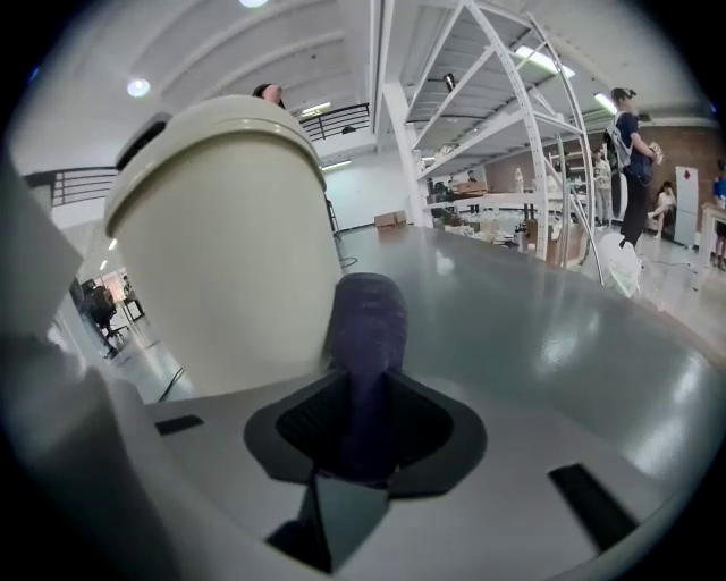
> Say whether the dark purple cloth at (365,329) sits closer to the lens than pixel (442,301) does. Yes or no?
yes
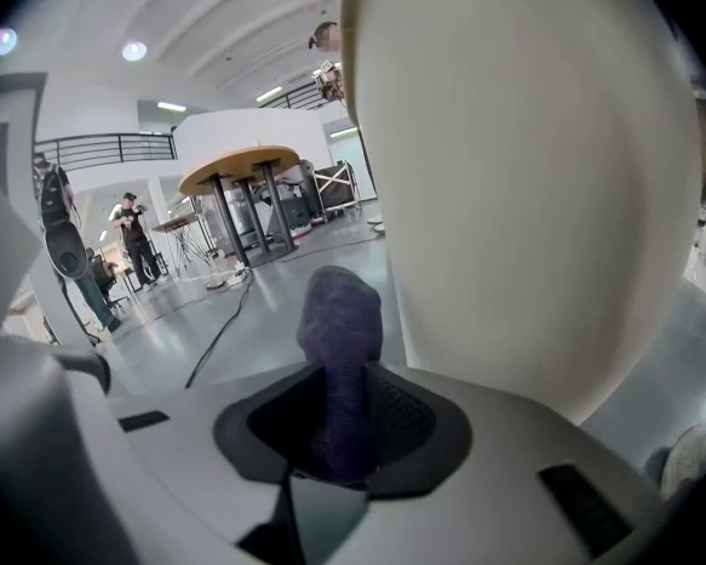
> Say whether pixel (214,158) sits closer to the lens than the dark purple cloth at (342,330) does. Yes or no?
no
